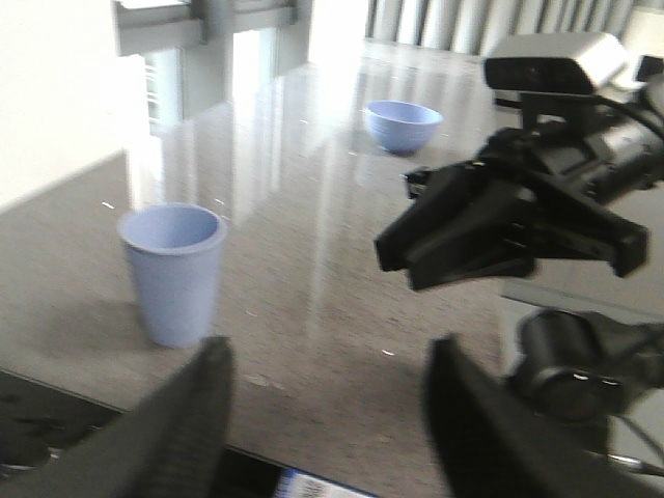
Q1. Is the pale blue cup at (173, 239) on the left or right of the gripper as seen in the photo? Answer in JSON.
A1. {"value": "left"}

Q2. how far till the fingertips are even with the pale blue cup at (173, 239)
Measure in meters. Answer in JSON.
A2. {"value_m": 0.339}

